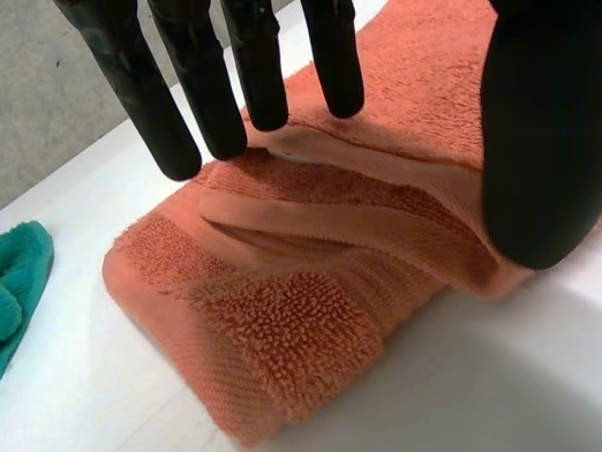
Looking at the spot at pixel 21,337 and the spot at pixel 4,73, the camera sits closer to the spot at pixel 21,337.
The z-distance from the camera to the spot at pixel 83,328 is 23.8 centimeters.
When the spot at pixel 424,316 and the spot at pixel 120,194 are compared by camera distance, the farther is the spot at pixel 120,194.
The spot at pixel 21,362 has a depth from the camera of 24.4 centimeters.
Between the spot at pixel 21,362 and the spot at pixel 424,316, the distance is 21.3 centimeters.
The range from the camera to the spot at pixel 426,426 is 12.3 centimeters.
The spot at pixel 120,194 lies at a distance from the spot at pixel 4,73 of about 32.7 centimeters.
